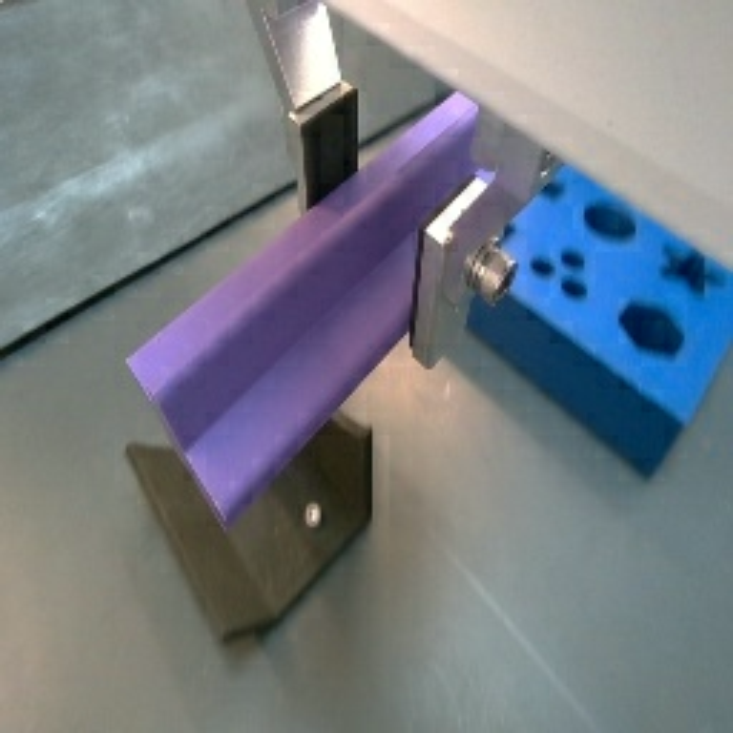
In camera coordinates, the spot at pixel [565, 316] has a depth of 31.7 centimeters.
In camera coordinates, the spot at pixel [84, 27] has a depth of 41.4 centimeters.
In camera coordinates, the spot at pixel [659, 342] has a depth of 32.6 centimeters.
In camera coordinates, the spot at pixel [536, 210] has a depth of 38.5 centimeters.
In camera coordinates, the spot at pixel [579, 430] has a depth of 32.7 centimeters.
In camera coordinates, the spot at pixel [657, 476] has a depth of 30.6 centimeters.
